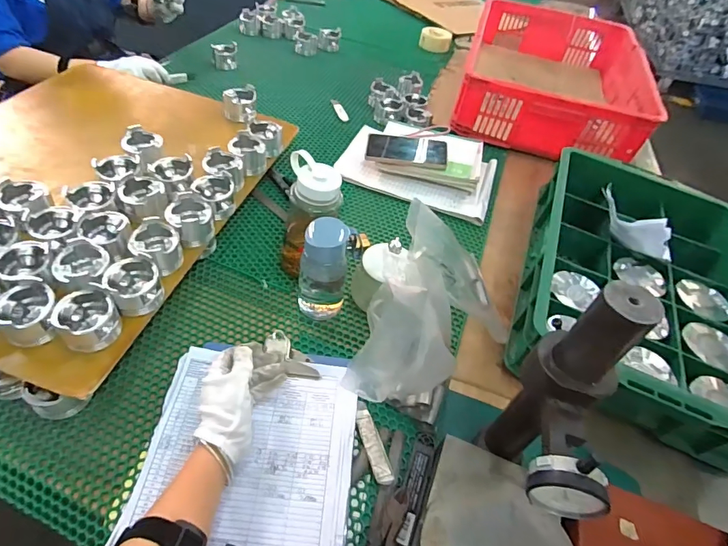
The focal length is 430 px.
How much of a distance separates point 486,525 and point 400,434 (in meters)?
0.146

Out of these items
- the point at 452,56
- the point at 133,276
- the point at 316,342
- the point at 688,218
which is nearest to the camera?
the point at 133,276

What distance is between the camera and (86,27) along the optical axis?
1.086 meters

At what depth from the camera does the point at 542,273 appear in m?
0.642

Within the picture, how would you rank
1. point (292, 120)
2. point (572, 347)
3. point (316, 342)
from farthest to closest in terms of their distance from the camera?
point (292, 120), point (316, 342), point (572, 347)

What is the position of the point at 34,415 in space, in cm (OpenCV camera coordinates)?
(-39.3, 17.0, 48.6)

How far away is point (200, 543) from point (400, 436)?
267mm

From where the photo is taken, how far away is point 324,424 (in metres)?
0.522

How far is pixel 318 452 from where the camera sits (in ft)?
1.631

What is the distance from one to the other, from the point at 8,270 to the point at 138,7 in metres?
1.036

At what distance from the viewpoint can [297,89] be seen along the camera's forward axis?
112.6 centimetres

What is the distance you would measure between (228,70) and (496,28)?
0.876m

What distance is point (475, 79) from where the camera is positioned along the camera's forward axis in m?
0.979

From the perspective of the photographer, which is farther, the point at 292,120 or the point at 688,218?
the point at 292,120

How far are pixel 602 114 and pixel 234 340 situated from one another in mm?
881

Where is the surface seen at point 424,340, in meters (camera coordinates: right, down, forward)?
(0.062, 0.072, 0.465)

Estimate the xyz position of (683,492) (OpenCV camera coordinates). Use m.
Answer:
(0.411, 0.284, 0.591)

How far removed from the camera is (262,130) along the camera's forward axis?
797 mm

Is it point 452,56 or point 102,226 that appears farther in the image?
point 452,56

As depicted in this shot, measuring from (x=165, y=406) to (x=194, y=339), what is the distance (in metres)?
0.105

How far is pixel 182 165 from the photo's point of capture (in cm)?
69.0

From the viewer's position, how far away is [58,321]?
468 millimetres

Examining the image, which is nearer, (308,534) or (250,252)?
(308,534)
